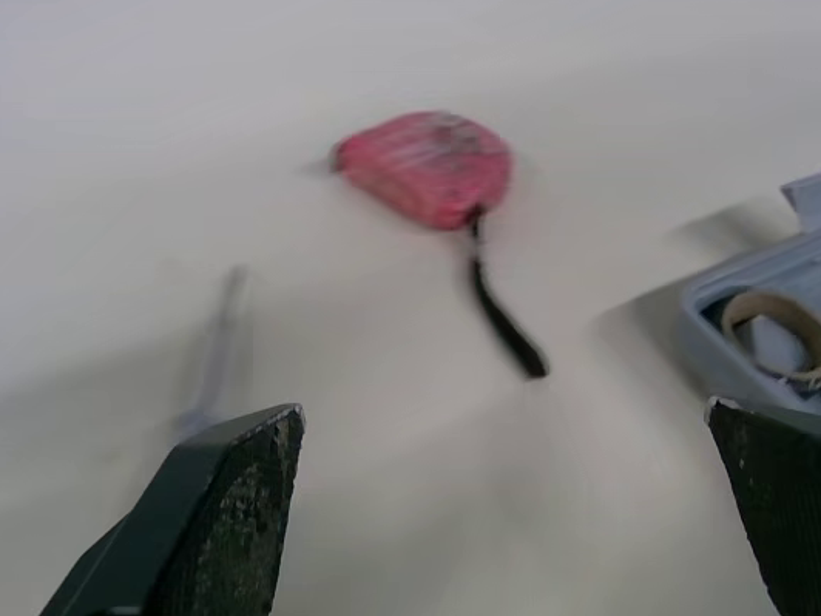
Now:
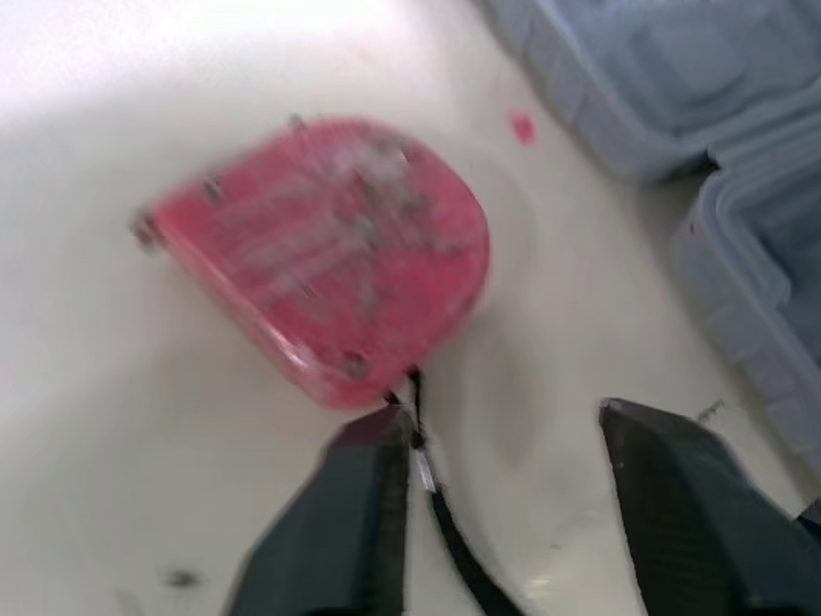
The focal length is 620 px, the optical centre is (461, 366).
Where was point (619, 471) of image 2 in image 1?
on the gripper
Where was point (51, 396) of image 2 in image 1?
out of view
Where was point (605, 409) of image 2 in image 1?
on the gripper
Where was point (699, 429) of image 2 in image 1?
on the gripper
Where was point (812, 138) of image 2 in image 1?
out of view
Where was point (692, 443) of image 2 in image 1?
on the gripper
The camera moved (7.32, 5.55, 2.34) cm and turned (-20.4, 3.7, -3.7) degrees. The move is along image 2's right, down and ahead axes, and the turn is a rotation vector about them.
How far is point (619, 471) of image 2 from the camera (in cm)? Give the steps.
Match in image 1: it moves with the camera, so can't triangulate
Depth ≈ 9.0 cm
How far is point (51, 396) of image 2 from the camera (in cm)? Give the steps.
Match in image 1: out of view, so can't triangulate
Depth ≈ 10.9 cm
